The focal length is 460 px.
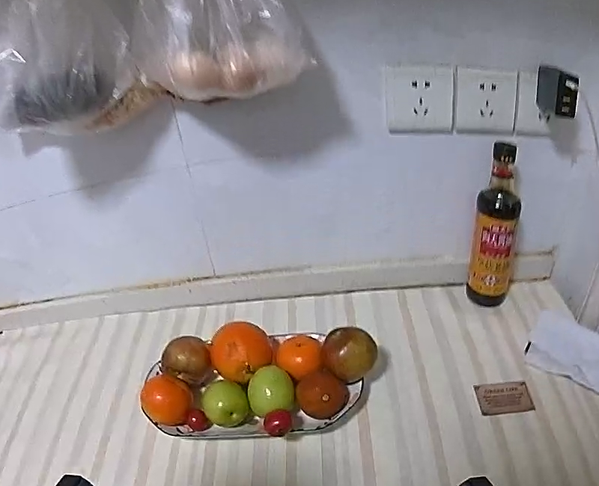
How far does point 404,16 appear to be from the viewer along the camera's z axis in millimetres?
493

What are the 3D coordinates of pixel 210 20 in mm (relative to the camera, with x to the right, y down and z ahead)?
(-79, -219, 407)

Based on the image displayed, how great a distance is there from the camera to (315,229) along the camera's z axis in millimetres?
654

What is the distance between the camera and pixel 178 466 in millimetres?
461

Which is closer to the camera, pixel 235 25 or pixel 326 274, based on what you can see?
pixel 235 25

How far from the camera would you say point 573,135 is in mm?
567

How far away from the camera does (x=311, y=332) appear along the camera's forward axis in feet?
2.067

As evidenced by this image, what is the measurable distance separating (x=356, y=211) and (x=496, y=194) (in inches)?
7.58

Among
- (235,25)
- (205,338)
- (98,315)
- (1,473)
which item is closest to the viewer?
(235,25)

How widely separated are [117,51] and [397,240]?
0.448 metres

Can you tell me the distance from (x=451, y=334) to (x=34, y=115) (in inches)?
22.74

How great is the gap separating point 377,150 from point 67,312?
0.544 m

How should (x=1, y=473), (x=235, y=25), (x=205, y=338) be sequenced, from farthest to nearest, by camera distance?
(x=205, y=338) > (x=1, y=473) > (x=235, y=25)

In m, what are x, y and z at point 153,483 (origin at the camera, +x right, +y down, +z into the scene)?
(-0.162, 0.260, 0.443)

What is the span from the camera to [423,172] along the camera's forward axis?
60.8 cm

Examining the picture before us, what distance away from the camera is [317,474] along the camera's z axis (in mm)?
441

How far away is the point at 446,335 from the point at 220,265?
1.110 ft

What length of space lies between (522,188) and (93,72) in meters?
0.567

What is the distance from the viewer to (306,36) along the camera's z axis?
508 mm

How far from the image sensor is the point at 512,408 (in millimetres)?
487

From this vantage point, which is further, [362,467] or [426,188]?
[426,188]

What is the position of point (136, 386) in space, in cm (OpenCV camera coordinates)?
(-21.8, 18.6, 57.2)

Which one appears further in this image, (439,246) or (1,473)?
(439,246)
